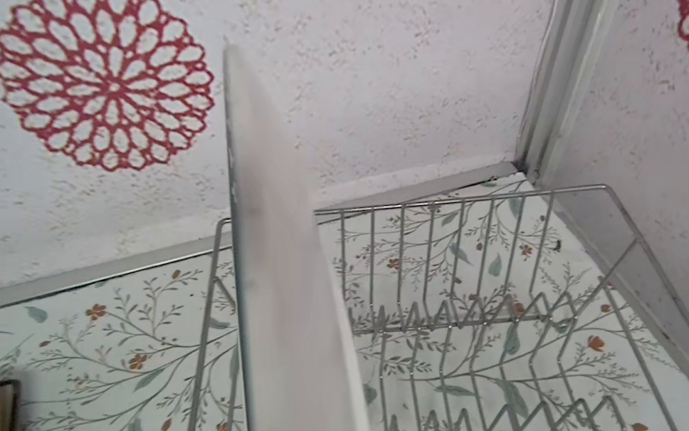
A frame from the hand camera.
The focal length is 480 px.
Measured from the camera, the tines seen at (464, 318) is 44.9 centimeters away.
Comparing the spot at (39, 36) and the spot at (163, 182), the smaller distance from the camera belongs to the spot at (39, 36).
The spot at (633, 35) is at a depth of 46.5 centimeters.
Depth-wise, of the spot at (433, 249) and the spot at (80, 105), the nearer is the spot at (80, 105).
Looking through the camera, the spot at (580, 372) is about 41.0 centimeters away.
